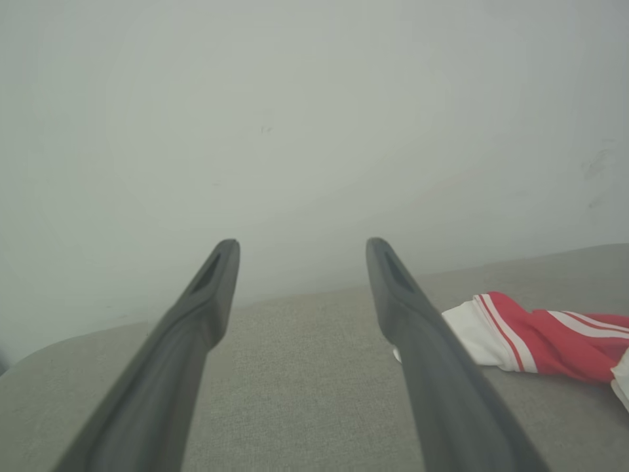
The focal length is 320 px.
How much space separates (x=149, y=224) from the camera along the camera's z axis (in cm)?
60.3

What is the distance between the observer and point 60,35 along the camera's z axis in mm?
479

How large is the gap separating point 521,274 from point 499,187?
264mm

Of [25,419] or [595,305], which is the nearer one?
[25,419]

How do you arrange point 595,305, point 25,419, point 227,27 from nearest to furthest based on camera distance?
point 25,419
point 595,305
point 227,27

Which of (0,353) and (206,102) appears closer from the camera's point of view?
(206,102)

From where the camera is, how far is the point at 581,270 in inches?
19.25

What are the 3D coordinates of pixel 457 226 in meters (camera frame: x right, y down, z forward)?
(0.311, -0.021, 0.699)

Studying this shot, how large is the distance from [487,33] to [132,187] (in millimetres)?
716

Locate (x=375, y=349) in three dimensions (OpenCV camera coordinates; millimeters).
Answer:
(68, 127, 363)

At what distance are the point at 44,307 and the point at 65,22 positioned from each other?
0.528 metres

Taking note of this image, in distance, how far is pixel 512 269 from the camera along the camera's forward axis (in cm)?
51.4

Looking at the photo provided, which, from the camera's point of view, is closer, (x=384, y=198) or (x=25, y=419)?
(x=25, y=419)

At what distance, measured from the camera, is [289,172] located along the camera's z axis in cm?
60.8

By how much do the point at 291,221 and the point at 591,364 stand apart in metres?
0.490

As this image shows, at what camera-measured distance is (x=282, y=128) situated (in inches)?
22.80

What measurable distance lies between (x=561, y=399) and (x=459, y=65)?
56.1 centimetres

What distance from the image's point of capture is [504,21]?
56.9 centimetres

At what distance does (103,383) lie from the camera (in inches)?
13.94

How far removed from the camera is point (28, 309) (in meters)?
0.627

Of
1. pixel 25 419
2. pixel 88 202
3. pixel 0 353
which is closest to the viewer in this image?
pixel 25 419

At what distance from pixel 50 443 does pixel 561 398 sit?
0.470 m

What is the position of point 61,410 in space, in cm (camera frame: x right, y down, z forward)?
(-26.4, 18.3, 32.6)
